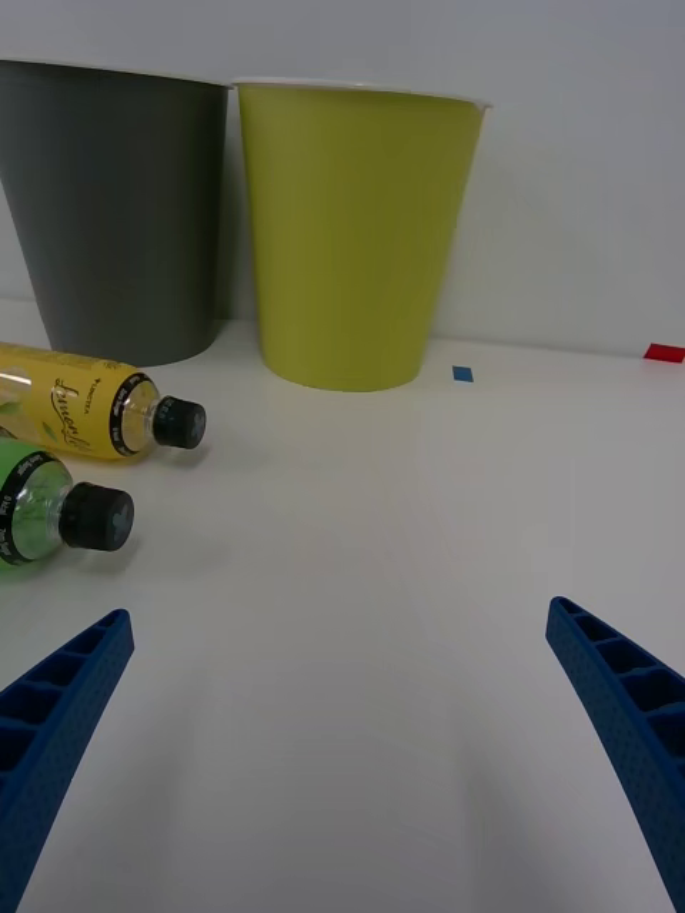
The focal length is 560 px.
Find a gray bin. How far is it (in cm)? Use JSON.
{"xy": [114, 210], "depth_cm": 42.9}
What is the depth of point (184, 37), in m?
0.50
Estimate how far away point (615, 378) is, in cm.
58.3
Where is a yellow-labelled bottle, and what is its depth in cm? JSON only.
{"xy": [57, 401], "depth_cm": 34.0}
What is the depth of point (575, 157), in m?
0.54
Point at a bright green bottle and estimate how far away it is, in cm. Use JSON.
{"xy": [39, 502], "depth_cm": 25.8}
